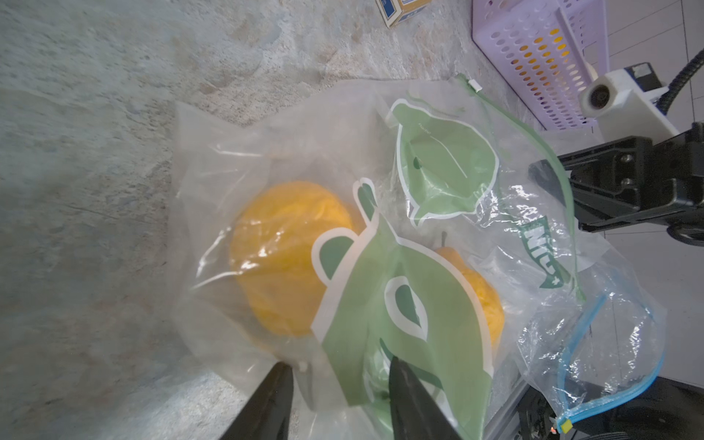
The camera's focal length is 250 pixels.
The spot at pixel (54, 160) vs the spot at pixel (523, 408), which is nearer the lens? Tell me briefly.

Looks like the spot at pixel (54, 160).

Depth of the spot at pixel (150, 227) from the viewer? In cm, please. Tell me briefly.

Somewhere near 11.4 cm.

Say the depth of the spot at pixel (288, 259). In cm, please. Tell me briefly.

The spot at pixel (288, 259) sits about 10.6 cm away.

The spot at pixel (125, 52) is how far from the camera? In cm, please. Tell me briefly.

11.2 cm.

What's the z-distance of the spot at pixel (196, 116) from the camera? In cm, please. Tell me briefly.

Somewhere near 12.7 cm.

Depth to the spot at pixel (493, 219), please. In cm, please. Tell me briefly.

Roughly 18.5 cm from the viewpoint.

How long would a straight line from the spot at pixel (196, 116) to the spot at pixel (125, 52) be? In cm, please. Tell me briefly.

Roughly 3.5 cm in a straight line.

